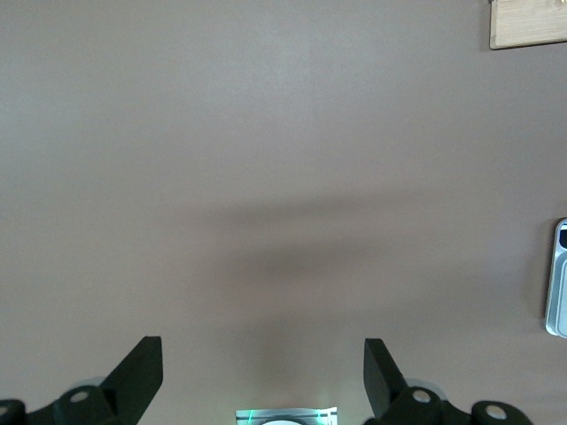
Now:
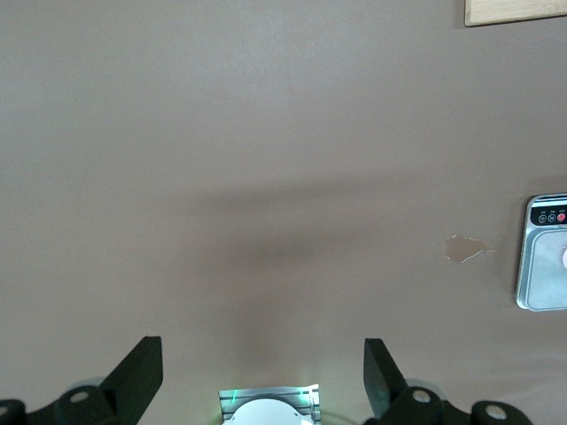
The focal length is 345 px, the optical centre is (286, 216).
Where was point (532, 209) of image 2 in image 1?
[561, 231]
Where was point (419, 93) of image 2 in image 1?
[443, 114]
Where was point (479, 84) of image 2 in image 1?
[505, 106]
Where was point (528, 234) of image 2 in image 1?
[557, 257]
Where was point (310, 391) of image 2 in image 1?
[328, 414]
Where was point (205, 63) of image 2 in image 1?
[233, 84]
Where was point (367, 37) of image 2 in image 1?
[391, 60]
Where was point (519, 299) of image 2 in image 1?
[548, 325]
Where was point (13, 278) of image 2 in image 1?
[39, 290]
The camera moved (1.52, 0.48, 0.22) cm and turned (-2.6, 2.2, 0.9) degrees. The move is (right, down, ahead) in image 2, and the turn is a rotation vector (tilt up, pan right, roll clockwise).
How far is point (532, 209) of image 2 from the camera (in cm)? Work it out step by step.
Match in image 1: (561, 231)
Lens distortion: small
Without the rotation = (561, 231) rotated by (2.6, -2.2, -0.9) degrees = (540, 211)
Disparity in x = 540 - 532 = 8 px, too small to triangulate
Depth by eye ≈ 54.2 cm
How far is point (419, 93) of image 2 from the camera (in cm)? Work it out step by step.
Match in image 1: (443, 114)
Lens distortion: small
Without the rotation = (443, 114) rotated by (2.6, -2.2, -0.9) degrees = (428, 96)
Disparity in x = 428 - 419 = 9 px, too small to triangulate
Depth by eye ≈ 50.7 cm
